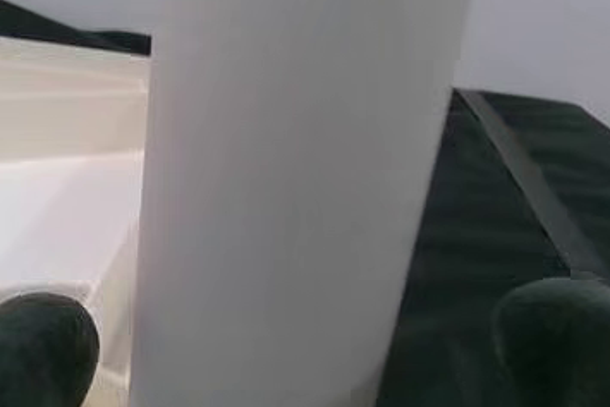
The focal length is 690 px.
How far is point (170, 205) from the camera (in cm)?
8.1
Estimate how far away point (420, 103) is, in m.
0.08
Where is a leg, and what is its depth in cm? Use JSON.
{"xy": [284, 186], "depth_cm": 7.4}
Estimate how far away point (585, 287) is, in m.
0.09
